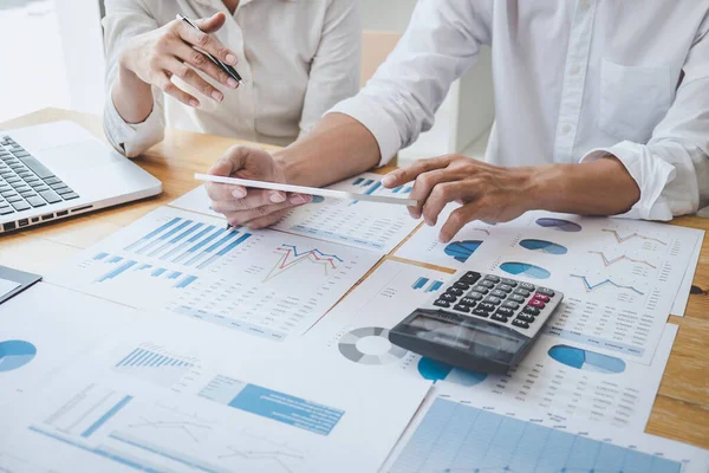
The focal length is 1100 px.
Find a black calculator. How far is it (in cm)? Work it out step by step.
Location: (477, 322)
Edges: (389, 338), (558, 305)
Size in the image = √((558 - 389)² + (338 - 305)²) = 172 px
Real size ≈ 15.7 cm
Distance from the camera = focal length × real size / size in the image = 1100 × 15.7 / 172 = 100.4 cm
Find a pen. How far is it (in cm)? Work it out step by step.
Location: (212, 57)
Edges: (179, 13), (241, 84)
Size in the image = √((241 - 179)² + (84 - 13)²) = 94 px
Real size ≈ 10.6 cm
Distance from the camera = focal length × real size / size in the image = 1100 × 10.6 / 94 = 124.0 cm
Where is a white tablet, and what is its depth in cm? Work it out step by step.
Location: (304, 190)
Edges: (195, 176), (415, 202)
Size in the image = √((415 - 195)² + (202 - 176)²) = 222 px
Real size ≈ 22.0 cm
Distance from the camera = focal length × real size / size in the image = 1100 × 22.0 / 222 = 109.0 cm
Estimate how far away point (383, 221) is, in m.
1.240
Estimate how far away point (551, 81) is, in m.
1.520
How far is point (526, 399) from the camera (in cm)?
93.5
